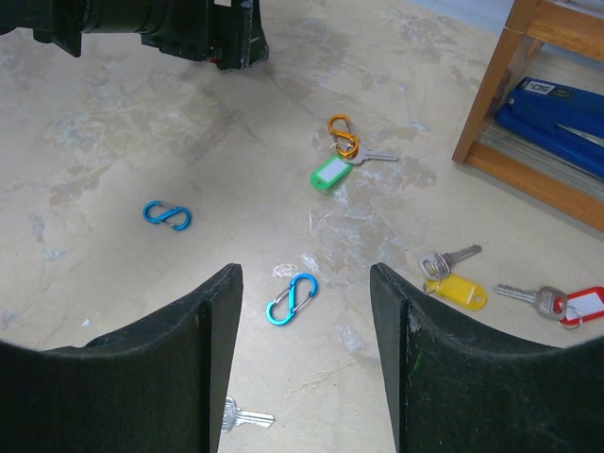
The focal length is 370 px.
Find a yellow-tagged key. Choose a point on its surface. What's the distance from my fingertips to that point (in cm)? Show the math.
Where the fingertips would meet: at (305, 270), depth ≈ 15.0 cm
Yellow-tagged key: at (454, 288), depth ≈ 30.1 cm
Ahead = object depth - fingertip depth = 30.1 - 15.0 = 15.1 cm
Right of the fingertips ≈ 12.0 cm
Down from the fingertips ≈ 3.1 cm
Total distance = sqrt(ahead^2 + right^2 + down^2) = sqrt(15.1^2 + 12.0^2 + 3.1^2) = 19.5 cm
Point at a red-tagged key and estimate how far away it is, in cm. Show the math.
Location: (586, 304)
Edges: (578, 291), (586, 320)
Span in the image = sqrt((586 - 578)^2 + (320 - 291)^2) = 30 px
Physical span ≈ 2.2 cm
Distance from the camera = focal length * physical span / span in the image = 370 * 2.2 / 30 = 27.1 cm
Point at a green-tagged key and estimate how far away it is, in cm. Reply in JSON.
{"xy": [334, 169], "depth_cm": 35.1}
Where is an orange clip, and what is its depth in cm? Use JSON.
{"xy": [351, 150], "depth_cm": 35.4}
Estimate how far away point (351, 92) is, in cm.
38.6
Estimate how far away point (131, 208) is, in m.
0.377
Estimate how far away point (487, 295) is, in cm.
29.8
